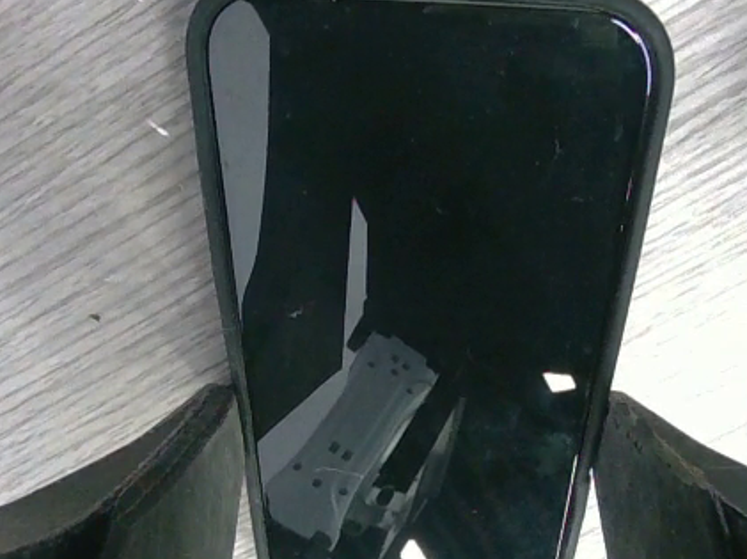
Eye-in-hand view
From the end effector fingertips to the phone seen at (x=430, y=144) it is 6 centimetres.
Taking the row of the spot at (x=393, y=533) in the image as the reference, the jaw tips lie above it.
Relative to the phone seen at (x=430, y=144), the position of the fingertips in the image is lower.
